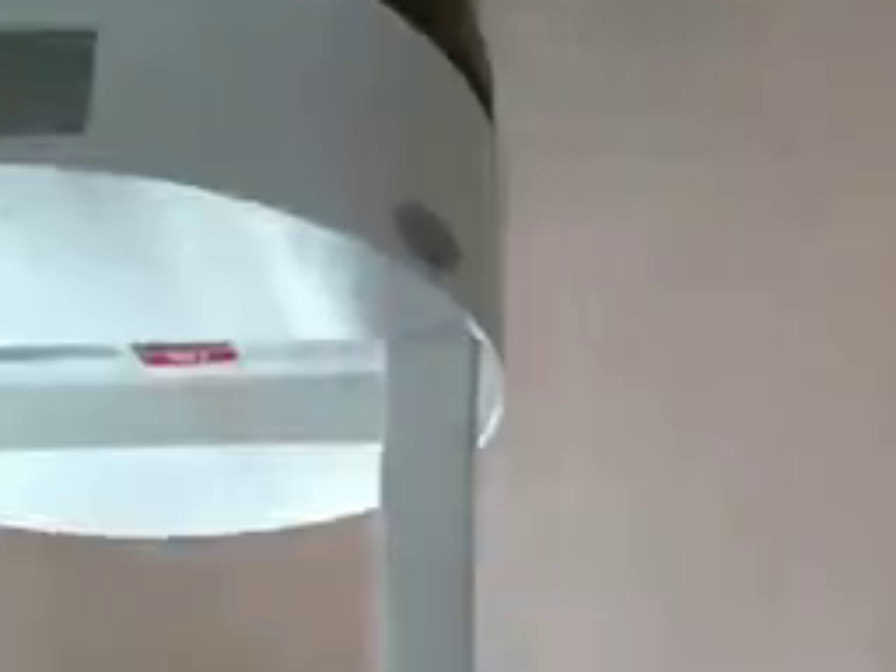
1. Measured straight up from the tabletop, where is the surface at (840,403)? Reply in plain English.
The surface at (840,403) is 0.0 cm above the tabletop.
